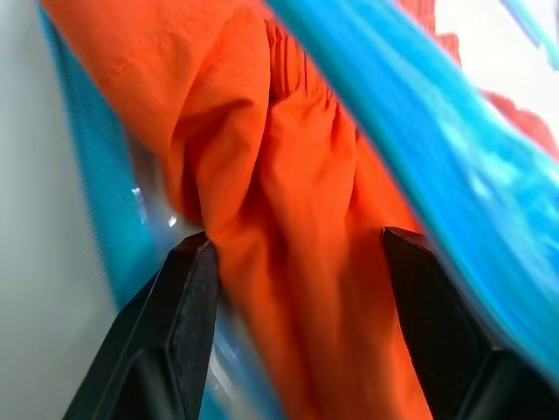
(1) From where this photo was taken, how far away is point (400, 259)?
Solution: roughly 8.6 cm
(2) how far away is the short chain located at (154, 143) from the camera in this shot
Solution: I can't find the short chain in this picture.
